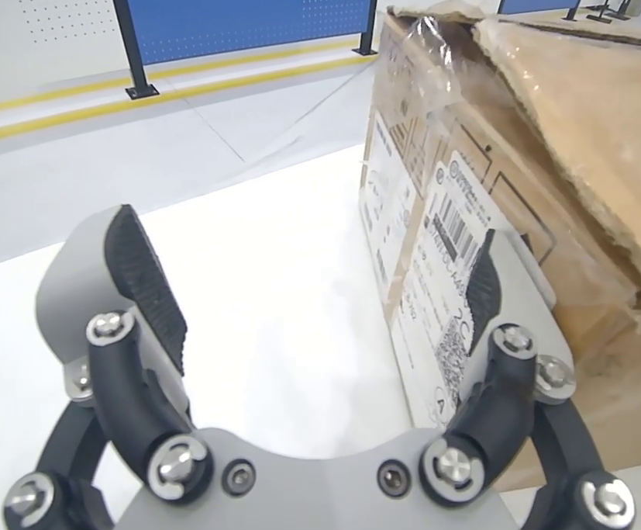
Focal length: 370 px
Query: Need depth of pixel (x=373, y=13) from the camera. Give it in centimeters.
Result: 220.5 cm
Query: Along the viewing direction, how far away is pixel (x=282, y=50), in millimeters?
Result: 2098 mm
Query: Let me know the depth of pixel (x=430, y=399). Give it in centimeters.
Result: 18.4 cm
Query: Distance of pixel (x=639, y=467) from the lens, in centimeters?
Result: 19.9 cm
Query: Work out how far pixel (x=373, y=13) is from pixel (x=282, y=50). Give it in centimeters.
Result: 67.0 cm
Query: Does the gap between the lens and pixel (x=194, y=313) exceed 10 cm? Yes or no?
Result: Yes
